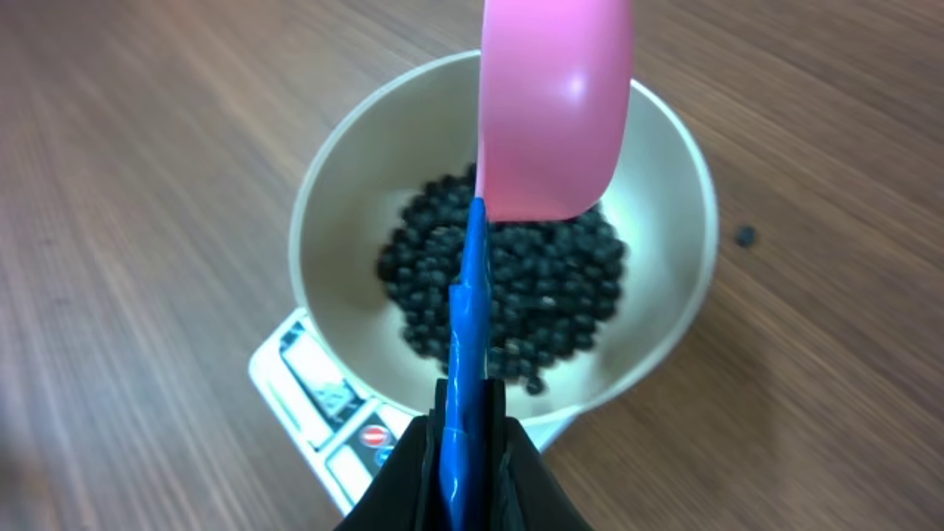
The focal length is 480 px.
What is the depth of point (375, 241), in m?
0.253
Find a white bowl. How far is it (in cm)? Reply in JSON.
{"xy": [401, 142], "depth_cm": 24.4}
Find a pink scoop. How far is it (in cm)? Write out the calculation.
Pixel: (555, 42)
Opposite edges: (479, 107), (625, 112)
Span in the image = √((625 − 479)² + (112 − 107)²) = 146 px
Physical span ≈ 3.6 cm
Distance from the camera = focal length × physical span ÷ span in the image = 480 × 3.6 ÷ 146 = 11.8 cm
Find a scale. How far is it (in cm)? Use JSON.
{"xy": [345, 428], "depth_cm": 25.5}
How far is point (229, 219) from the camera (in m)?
0.347
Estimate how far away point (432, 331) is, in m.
0.235
